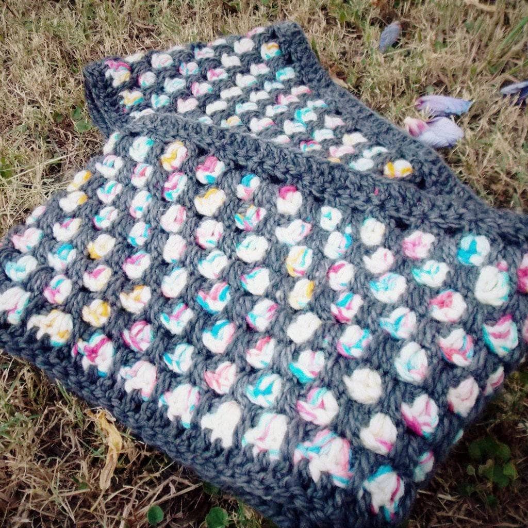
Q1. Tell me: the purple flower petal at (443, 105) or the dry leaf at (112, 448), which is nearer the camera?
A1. The dry leaf, I think.

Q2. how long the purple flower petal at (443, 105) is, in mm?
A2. Maybe 43mm.

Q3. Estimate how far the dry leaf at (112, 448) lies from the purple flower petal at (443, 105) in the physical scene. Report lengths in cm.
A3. Approximately 35.6cm.

